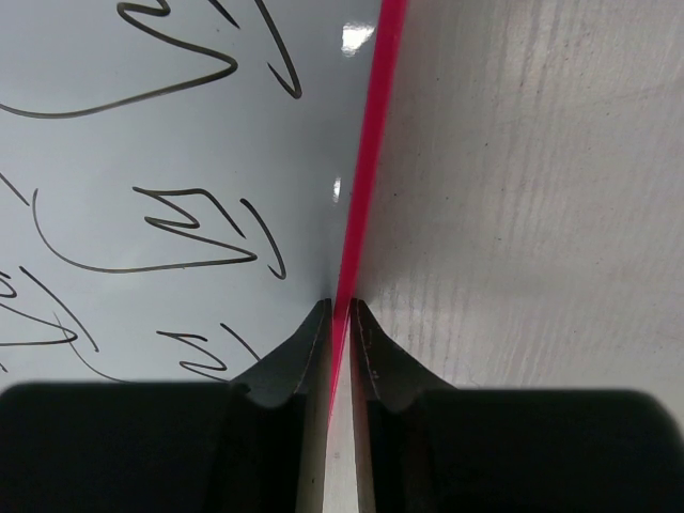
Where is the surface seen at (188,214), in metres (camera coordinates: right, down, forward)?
(-0.053, -0.016, 0.145)

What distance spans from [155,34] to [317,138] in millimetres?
54

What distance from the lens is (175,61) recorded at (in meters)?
0.120

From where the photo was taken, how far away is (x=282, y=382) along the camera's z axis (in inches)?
3.08

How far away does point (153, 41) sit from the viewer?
0.118 metres

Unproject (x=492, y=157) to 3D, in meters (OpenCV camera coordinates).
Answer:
(0.045, -0.030, 0.122)

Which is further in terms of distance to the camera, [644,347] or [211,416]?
[644,347]

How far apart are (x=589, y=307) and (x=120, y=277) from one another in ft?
0.569

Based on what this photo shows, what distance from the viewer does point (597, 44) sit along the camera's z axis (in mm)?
104

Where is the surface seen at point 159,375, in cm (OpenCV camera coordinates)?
(-8.5, 5.5, 19.4)

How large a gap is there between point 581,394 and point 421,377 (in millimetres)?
50

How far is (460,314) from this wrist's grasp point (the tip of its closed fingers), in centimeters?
4.5

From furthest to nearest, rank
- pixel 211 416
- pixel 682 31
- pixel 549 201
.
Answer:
pixel 549 201
pixel 682 31
pixel 211 416

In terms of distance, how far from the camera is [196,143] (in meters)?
0.132

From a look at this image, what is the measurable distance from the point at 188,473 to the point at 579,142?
125mm

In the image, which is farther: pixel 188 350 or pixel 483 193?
pixel 188 350

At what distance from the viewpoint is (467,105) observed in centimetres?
11.7

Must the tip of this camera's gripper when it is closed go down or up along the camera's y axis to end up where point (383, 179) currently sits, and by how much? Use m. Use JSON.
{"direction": "up", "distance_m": 0.043}

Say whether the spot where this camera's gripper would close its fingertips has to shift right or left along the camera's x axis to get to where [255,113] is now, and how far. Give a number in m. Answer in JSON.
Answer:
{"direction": "left", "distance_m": 0.024}

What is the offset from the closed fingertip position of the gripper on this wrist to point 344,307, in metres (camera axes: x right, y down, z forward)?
(0.003, 0.001, 0.010)

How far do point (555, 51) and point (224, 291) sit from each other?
0.434ft

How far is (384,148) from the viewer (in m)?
0.126

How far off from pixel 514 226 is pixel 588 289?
0.114ft

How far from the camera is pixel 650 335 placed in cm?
14.1

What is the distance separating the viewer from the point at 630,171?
0.117 meters

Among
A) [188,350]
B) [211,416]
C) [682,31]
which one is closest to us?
[211,416]
